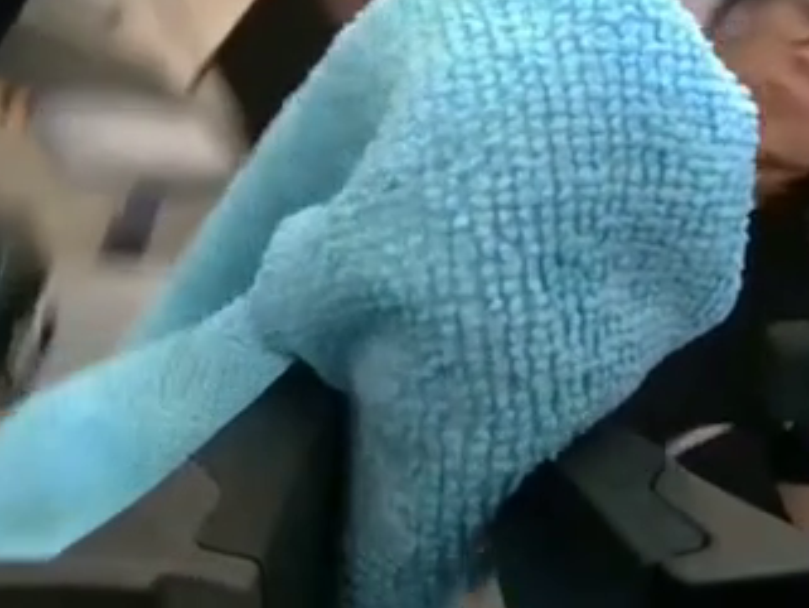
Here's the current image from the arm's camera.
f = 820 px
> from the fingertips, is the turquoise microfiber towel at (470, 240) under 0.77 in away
No
